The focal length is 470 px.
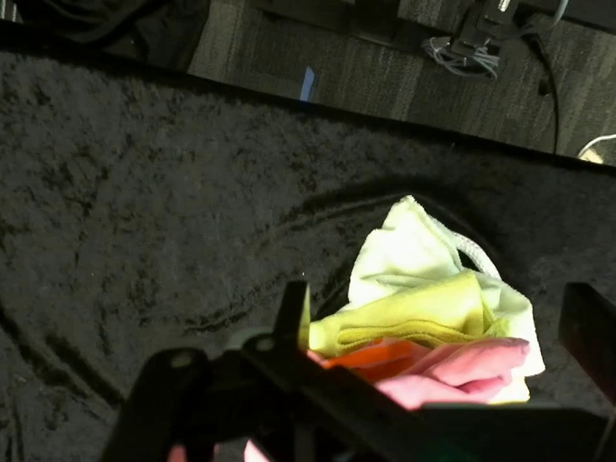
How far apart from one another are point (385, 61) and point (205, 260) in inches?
43.19

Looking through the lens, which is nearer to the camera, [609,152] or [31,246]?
[31,246]

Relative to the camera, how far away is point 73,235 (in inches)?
18.86

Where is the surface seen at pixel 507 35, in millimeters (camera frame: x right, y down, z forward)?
(536, -527, 1231)

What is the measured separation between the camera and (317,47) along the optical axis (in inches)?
54.74

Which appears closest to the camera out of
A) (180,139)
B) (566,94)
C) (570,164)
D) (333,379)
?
(333,379)

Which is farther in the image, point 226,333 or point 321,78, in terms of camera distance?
point 321,78

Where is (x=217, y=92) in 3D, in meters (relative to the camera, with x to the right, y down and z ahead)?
(-0.079, -0.122, 0.425)

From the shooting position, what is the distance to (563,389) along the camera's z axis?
1.449 feet

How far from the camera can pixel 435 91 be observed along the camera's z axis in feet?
4.477

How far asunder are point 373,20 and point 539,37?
0.470 metres

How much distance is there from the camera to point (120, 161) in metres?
0.453

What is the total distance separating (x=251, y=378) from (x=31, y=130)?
1.446ft

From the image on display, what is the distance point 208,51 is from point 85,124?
108.2 cm

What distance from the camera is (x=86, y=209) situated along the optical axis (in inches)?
18.51

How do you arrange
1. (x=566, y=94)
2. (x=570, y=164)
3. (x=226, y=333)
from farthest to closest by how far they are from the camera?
1. (x=566, y=94)
2. (x=226, y=333)
3. (x=570, y=164)

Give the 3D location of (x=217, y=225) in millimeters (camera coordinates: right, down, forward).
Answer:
(-84, -5, 454)

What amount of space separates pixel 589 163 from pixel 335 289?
0.832 ft

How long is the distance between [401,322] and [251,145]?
0.670 feet

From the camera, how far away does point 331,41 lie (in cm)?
138.1

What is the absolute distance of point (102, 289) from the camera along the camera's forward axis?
0.489 meters

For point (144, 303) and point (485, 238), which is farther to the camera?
point (144, 303)

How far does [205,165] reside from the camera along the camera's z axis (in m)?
0.442
